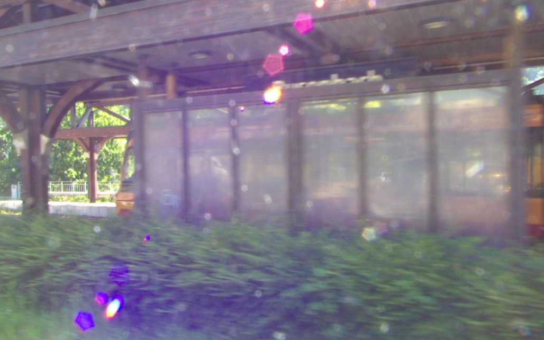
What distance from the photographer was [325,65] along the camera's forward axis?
6.45m

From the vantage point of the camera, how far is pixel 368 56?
6.64 m

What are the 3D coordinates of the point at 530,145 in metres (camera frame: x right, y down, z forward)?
(2.03, -0.18, 4.52)

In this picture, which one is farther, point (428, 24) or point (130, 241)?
point (428, 24)

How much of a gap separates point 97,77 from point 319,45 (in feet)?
10.7

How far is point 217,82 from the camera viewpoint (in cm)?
835

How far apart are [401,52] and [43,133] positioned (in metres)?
5.53

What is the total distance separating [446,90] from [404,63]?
279 cm

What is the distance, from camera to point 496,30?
5.65 m

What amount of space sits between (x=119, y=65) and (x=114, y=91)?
284 cm

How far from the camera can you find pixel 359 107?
4914 mm

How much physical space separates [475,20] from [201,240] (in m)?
3.22

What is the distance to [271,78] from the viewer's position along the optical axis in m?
6.56

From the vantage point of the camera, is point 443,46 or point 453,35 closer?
point 453,35

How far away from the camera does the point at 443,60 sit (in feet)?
24.1

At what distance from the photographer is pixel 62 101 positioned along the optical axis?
7890 millimetres

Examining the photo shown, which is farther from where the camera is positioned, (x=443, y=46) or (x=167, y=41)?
(x=443, y=46)

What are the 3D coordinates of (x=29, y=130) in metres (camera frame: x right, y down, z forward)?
(-3.98, -0.63, 8.07)

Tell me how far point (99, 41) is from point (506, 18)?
3.97 metres

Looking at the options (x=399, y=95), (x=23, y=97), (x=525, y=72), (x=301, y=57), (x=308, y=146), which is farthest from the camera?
(x=23, y=97)

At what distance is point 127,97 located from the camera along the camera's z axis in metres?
9.10

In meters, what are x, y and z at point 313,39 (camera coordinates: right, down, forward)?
(0.45, -1.45, 6.14)

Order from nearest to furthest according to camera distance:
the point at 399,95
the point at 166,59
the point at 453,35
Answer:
the point at 399,95, the point at 453,35, the point at 166,59
